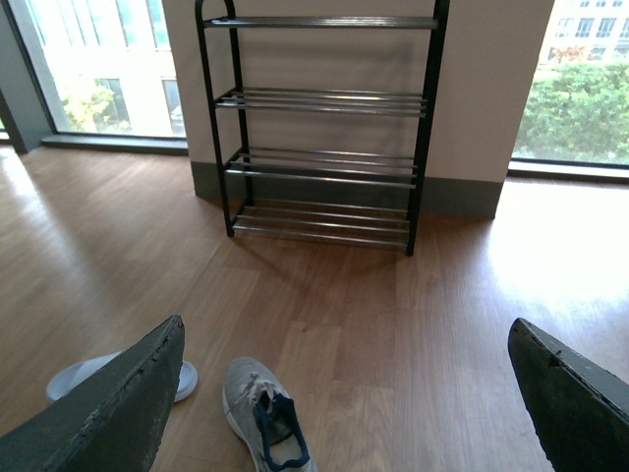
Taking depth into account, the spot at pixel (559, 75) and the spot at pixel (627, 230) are 61 cm apart.
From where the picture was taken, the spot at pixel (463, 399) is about 66 cm away.
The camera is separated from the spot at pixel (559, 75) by 137 cm.
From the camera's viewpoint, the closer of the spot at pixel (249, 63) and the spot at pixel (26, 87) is the spot at pixel (249, 63).
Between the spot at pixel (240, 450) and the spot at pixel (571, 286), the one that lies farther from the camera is the spot at pixel (571, 286).
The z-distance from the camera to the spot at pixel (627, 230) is 111 cm.
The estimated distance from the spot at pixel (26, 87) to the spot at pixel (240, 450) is 175 cm.
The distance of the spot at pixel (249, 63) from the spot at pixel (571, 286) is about 99 cm.
